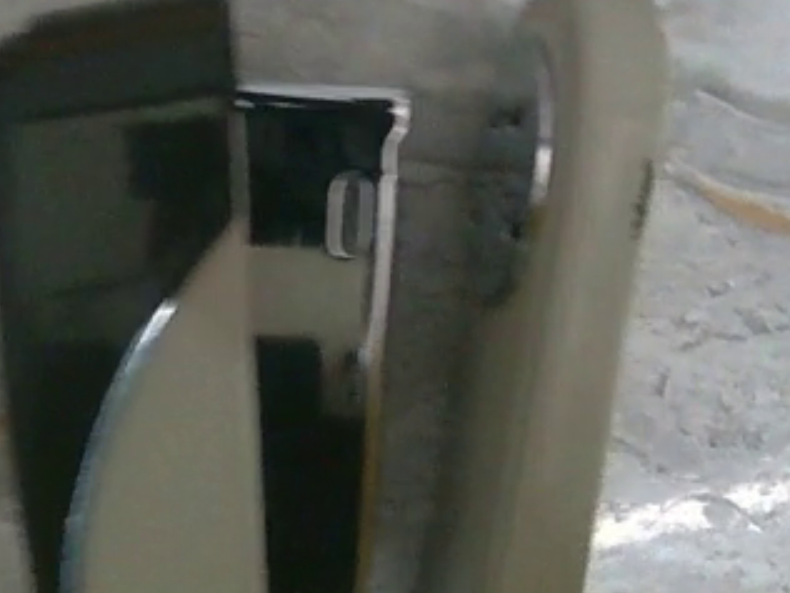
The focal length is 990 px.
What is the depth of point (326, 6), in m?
0.12
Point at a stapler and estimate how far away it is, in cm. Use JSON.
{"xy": [198, 221], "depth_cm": 9.2}
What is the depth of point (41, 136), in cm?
9.1
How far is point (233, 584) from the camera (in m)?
0.10
